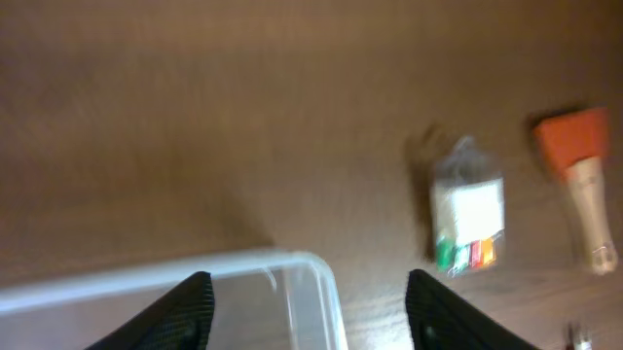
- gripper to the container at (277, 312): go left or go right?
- Left.
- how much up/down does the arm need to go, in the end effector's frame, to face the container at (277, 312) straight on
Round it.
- Down 16 cm.
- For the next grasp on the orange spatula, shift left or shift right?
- Right.
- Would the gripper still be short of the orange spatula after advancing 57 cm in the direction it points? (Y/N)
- N.
